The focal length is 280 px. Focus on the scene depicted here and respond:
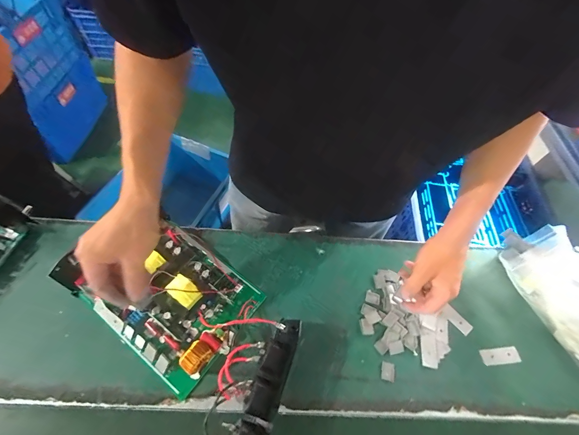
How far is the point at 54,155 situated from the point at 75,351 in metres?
1.494

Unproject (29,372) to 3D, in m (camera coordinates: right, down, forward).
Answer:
(-0.365, 0.218, 0.390)

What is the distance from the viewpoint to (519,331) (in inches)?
18.63

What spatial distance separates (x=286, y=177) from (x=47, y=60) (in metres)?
1.563

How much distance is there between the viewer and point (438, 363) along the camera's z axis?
1.434 ft

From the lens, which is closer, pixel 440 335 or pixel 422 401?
pixel 422 401

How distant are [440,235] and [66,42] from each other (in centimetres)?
196.7

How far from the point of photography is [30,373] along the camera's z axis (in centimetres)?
39.0

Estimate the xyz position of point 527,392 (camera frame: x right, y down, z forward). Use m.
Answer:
(0.360, 0.264, 0.426)

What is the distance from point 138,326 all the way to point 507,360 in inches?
22.59

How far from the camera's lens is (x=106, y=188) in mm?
1107

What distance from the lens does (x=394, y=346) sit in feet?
1.454

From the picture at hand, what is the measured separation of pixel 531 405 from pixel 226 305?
0.484 metres

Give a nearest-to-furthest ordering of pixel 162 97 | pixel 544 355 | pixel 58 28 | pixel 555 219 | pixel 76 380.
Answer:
pixel 162 97 < pixel 76 380 < pixel 544 355 < pixel 555 219 < pixel 58 28

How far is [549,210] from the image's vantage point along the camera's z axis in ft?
2.559

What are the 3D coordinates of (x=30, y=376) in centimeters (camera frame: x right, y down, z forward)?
(-36.2, 22.2, 38.8)

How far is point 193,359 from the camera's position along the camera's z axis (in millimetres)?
389

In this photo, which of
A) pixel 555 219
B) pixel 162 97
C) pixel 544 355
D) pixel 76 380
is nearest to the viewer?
pixel 162 97

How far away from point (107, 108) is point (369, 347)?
6.764ft

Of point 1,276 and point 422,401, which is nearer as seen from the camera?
point 422,401

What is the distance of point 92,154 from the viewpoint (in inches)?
64.65

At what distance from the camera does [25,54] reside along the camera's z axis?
1.227 m

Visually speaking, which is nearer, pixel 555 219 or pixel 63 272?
pixel 63 272
